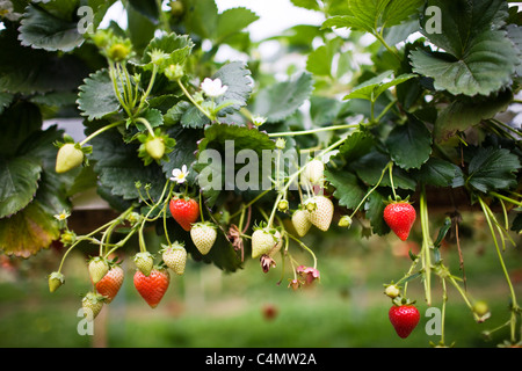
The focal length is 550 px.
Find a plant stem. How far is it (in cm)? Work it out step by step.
Pixel: (426, 246)
Edge pixels: (422, 184), (428, 305)
Size in pixels = sqrt((428 - 422)^2 + (305 - 184)^2) = 121 px
Real size ≈ 11.5 cm
Depth = focal length * real size / size in pixels = 550 * 11.5 / 121 = 52.3 cm
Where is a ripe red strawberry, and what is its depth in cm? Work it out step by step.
Pixel: (400, 218)
Edge pixels: (396, 202), (405, 240)
Size in pixels = sqrt((405 - 396)^2 + (240 - 202)^2) = 39 px
Real size ≈ 3.7 cm
Depth = focal length * real size / size in pixels = 550 * 3.7 / 39 = 52.2 cm
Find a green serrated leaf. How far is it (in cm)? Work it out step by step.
Pixel: (223, 154)
Edge pixels: (200, 186), (254, 128)
Size in pixels = sqrt((254 - 200)^2 + (186 - 128)^2) = 79 px
Real size ≈ 7.5 cm
Depth = focal length * real size / size in pixels = 550 * 7.5 / 79 = 52.2 cm
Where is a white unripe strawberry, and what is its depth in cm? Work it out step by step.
Pixel: (203, 235)
Edge pixels: (202, 222), (204, 254)
Size in pixels = sqrt((204 - 202)^2 + (254 - 222)^2) = 32 px
Real size ≈ 3.0 cm
Depth = focal length * real size / size in pixels = 550 * 3.0 / 32 = 51.6 cm
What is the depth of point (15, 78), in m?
0.606
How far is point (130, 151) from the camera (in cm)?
57.4
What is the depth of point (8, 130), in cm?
62.1
